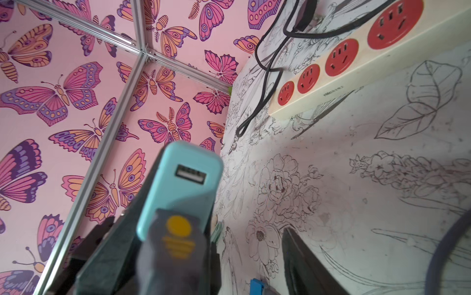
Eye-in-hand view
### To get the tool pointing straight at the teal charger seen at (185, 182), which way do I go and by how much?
2 cm to the left; 4 cm up

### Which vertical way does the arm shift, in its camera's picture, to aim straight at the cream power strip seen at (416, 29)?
Up

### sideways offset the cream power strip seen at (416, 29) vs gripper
14 cm to the right

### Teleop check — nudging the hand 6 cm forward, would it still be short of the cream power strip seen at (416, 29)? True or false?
True

